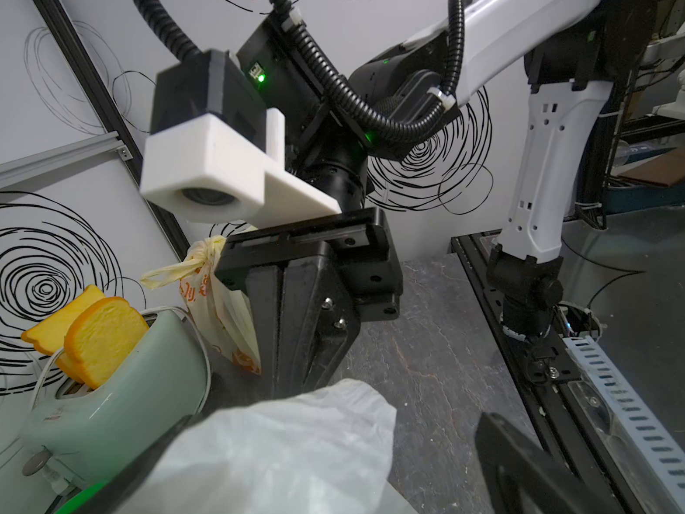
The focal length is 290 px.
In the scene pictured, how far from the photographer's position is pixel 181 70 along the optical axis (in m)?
0.099

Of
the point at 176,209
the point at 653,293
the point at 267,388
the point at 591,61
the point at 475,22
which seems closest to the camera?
the point at 176,209

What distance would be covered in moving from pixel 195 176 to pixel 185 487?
75mm

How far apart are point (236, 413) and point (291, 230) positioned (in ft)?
0.342

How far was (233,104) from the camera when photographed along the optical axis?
0.321 ft

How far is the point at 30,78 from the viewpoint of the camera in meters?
0.538

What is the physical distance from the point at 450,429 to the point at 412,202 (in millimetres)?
477

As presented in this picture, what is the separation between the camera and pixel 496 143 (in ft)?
2.124

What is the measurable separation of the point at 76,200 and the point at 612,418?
95.3 centimetres

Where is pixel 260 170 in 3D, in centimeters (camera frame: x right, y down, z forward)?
(-3.1, -3.0, 10.8)

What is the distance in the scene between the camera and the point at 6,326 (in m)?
0.461

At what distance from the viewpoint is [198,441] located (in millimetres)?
69

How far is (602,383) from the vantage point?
0.395m

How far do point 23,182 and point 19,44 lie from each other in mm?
244

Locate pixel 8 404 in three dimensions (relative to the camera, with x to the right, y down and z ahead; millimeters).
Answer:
(-523, 216, 446)

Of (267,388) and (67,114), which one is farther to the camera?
(67,114)

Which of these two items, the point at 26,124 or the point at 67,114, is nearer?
the point at 26,124

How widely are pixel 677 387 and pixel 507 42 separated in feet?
1.464

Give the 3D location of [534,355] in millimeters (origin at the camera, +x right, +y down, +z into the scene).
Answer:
(285, 138, 435)

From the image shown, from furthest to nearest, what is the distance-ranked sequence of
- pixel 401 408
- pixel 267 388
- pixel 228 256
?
1. pixel 401 408
2. pixel 228 256
3. pixel 267 388

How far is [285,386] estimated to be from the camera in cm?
13.1

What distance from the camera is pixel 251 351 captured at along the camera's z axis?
482 millimetres

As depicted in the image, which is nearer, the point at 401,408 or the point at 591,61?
the point at 591,61
